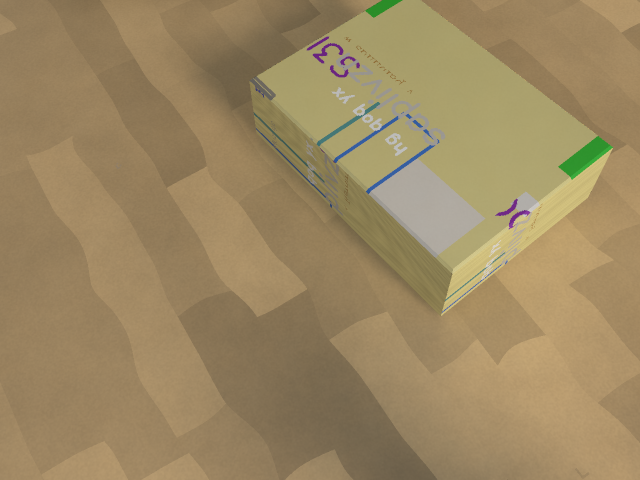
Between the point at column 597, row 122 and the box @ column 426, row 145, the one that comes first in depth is the box @ column 426, row 145.
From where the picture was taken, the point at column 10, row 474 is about 203 mm away.
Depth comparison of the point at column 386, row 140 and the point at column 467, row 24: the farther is the point at column 467, row 24.
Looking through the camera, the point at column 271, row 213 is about 245 mm away.
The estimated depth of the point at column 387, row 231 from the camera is 220 mm.
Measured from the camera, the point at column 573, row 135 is 225 mm away.
